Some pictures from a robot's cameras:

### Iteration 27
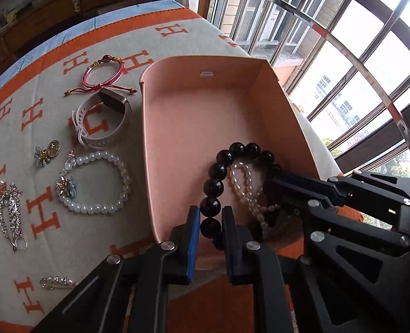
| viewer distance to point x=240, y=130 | 178 mm |

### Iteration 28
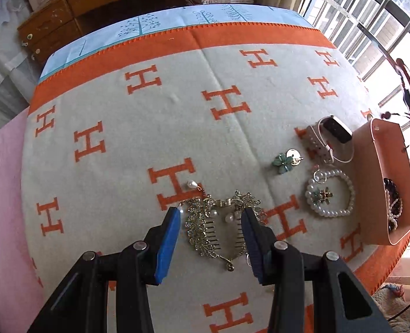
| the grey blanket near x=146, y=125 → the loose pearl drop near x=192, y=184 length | 86 mm |
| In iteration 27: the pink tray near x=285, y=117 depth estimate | 154 mm |
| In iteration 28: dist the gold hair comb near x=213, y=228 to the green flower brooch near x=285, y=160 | 99 mm |
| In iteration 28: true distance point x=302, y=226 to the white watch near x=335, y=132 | 134 mm |
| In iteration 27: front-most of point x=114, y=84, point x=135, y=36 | point x=114, y=84 |
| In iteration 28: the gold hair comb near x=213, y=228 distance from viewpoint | 164 mm |
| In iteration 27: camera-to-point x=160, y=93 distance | 173 mm |
